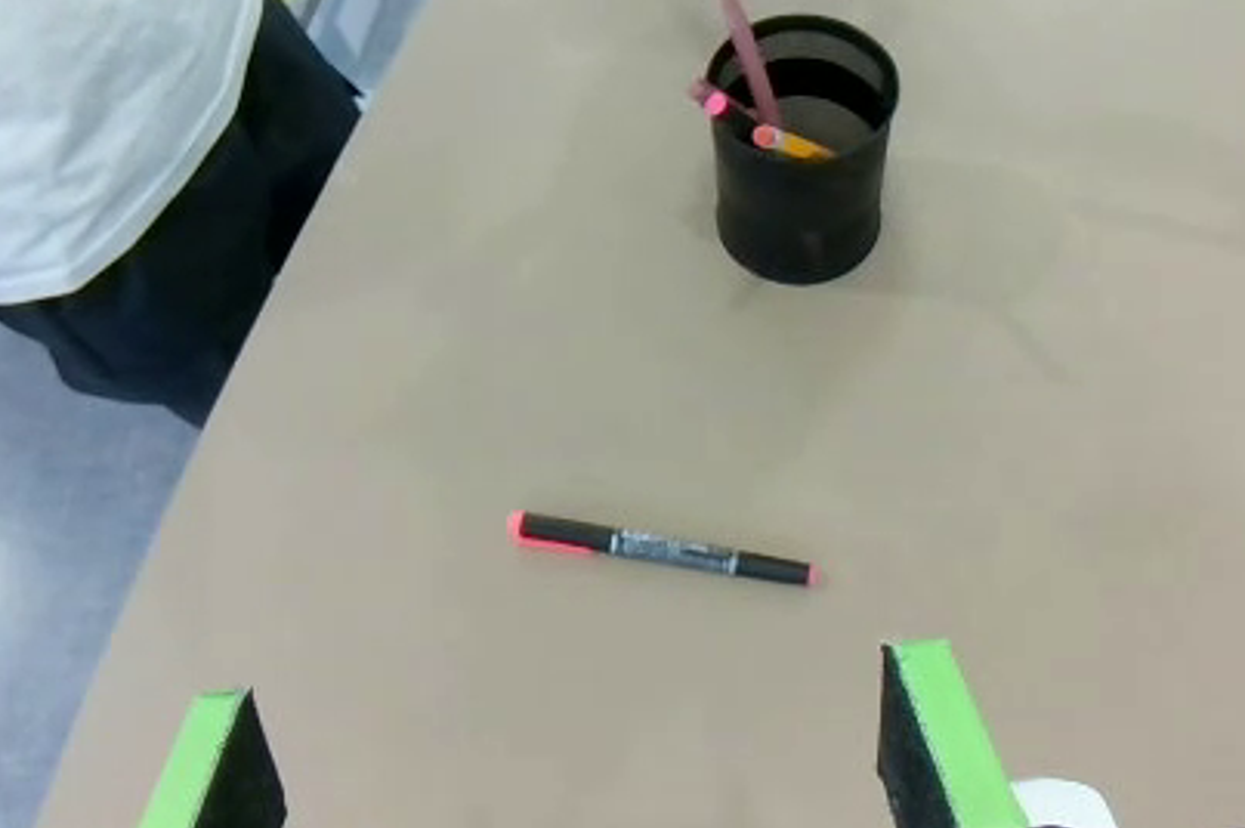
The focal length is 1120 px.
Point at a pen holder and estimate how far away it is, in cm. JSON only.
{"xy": [798, 220], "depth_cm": 48.6}
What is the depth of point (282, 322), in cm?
57.0
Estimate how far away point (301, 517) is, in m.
0.52
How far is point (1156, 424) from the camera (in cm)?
46.9
